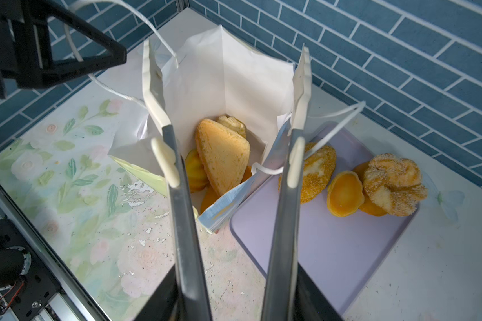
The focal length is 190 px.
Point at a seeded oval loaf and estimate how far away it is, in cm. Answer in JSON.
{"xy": [314, 173], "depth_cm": 39.9}
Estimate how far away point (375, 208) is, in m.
0.402
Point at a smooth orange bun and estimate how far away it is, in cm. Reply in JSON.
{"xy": [344, 193], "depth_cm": 39.7}
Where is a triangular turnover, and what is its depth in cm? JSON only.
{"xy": [221, 158], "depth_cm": 32.4}
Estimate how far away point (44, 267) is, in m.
0.380
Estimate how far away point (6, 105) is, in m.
0.471
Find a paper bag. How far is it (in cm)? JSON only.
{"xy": [235, 79], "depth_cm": 28.7}
